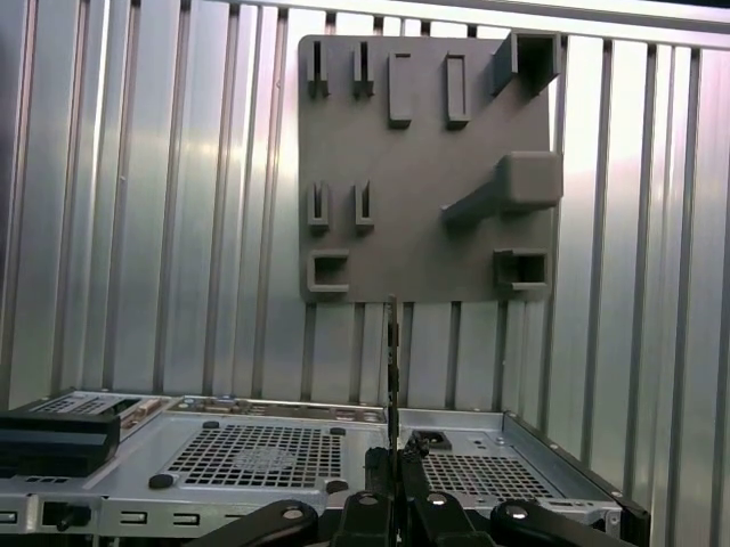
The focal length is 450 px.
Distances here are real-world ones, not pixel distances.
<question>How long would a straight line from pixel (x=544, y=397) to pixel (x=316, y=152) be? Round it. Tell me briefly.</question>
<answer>The distance separating pixel (x=544, y=397) and pixel (x=316, y=152) is roughly 0.28m.</answer>
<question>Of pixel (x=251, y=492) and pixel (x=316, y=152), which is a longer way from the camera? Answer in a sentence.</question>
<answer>Of pixel (x=251, y=492) and pixel (x=316, y=152), the one with the larger depth is pixel (x=316, y=152).</answer>
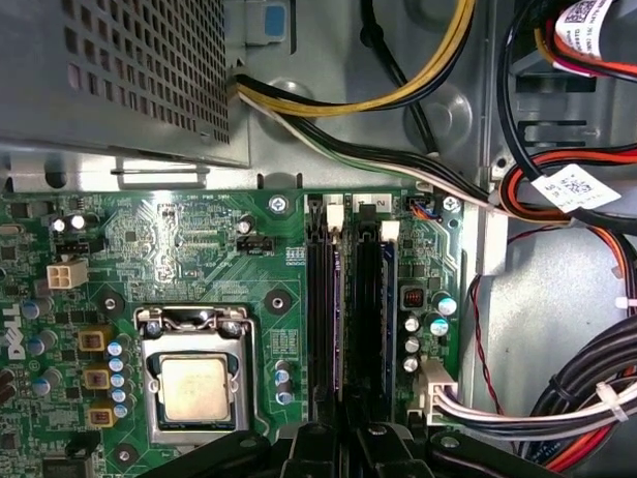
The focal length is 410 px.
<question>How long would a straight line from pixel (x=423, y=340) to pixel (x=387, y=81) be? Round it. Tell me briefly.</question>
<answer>The distance separating pixel (x=423, y=340) and pixel (x=387, y=81) is roughly 0.11m.</answer>
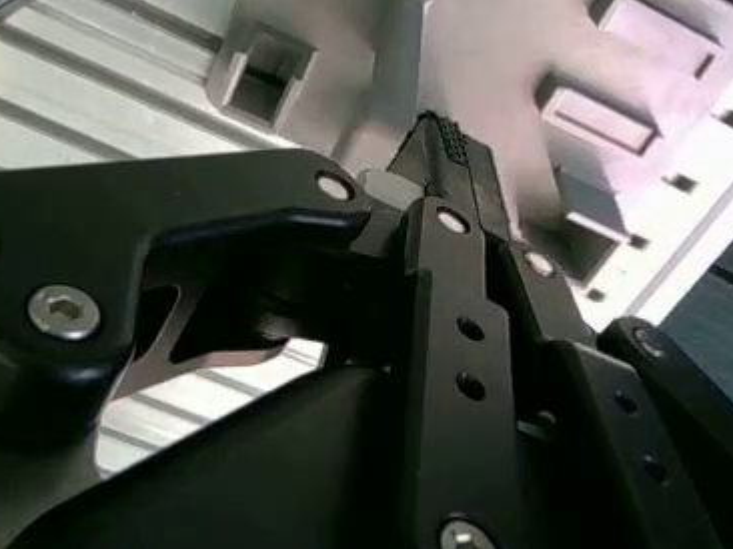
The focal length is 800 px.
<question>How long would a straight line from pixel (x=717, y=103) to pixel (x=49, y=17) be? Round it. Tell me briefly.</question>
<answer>The distance separating pixel (x=717, y=103) and pixel (x=49, y=17) is roughly 0.32m.</answer>
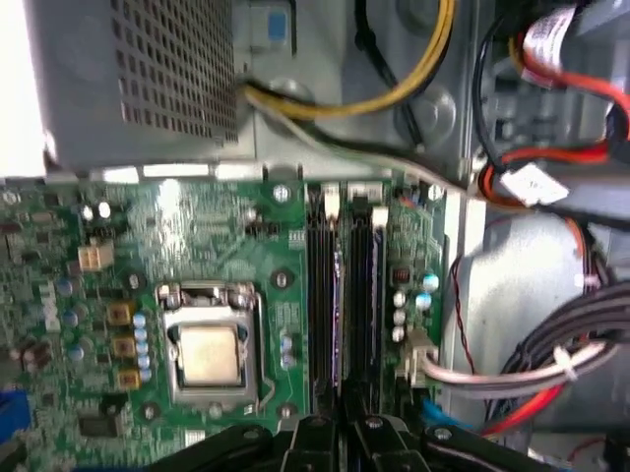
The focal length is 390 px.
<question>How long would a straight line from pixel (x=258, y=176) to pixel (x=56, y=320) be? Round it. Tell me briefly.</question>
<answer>The distance separating pixel (x=258, y=176) and pixel (x=56, y=320) is roughly 0.13m.</answer>
